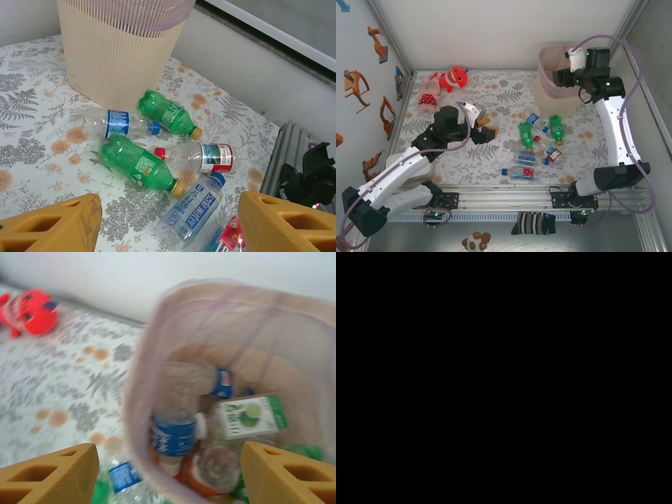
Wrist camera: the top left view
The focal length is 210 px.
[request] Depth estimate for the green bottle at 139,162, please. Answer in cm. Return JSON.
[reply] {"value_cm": 34.8}
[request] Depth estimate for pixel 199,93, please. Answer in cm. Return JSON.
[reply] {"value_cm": 64.5}
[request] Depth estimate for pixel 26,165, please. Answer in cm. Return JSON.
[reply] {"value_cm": 34.4}
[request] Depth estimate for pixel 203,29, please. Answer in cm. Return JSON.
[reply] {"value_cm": 76.9}
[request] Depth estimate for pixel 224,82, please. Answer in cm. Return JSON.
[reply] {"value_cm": 83.3}
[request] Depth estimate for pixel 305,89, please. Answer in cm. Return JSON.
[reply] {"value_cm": 68.4}
